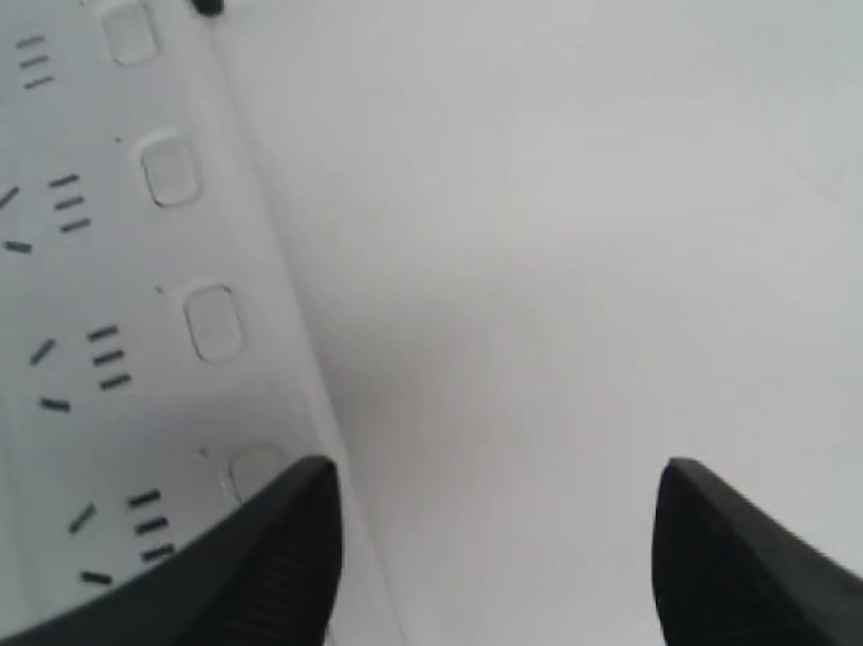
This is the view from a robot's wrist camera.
Operator: How far does the switch at [212, 312] sit to either side of the jaws?
Robot: Left: 67 millimetres
Operator: The switch at [212, 312]: how far in front of the fingers, along the direction the hand points?
Robot: 75 millimetres
